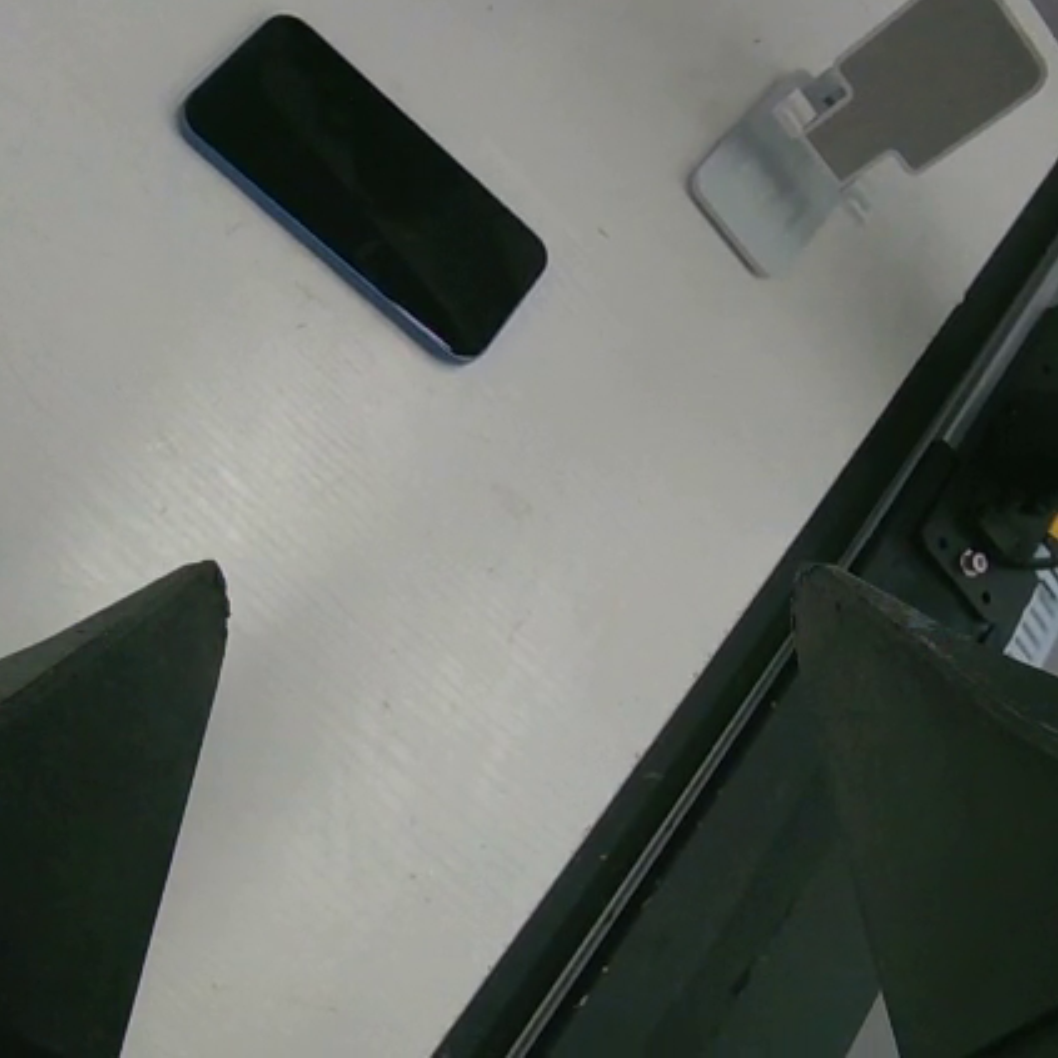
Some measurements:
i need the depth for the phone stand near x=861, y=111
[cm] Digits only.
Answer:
43.8
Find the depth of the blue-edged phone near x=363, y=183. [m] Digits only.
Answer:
0.385
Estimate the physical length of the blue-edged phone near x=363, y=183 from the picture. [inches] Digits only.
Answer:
5.8
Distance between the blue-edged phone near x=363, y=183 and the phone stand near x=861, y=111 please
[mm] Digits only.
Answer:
227
